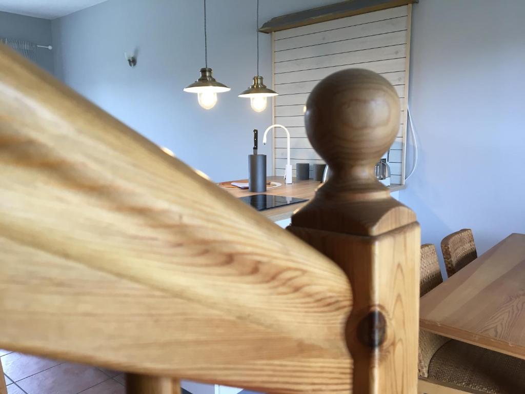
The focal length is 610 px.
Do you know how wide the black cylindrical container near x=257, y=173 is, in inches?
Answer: 4.1
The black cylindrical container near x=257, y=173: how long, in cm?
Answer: 21.5
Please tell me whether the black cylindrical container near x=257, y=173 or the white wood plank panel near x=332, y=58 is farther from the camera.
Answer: white wood plank panel
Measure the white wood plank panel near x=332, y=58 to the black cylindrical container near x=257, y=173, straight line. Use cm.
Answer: 114.2
